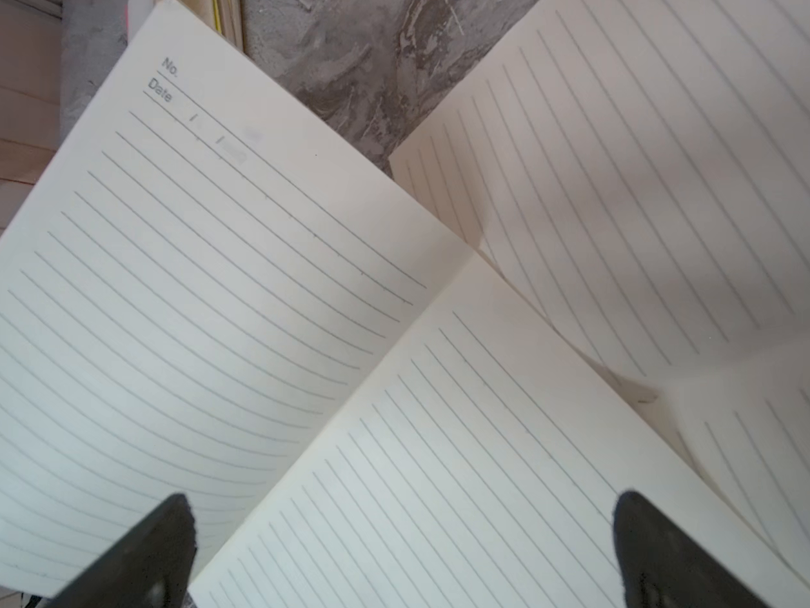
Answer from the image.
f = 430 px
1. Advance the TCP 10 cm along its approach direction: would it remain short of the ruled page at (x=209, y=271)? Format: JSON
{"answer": false}
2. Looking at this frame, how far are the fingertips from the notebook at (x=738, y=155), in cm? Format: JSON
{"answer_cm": 13.8}
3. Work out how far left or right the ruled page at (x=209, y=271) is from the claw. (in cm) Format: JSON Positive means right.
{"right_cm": -7.4}
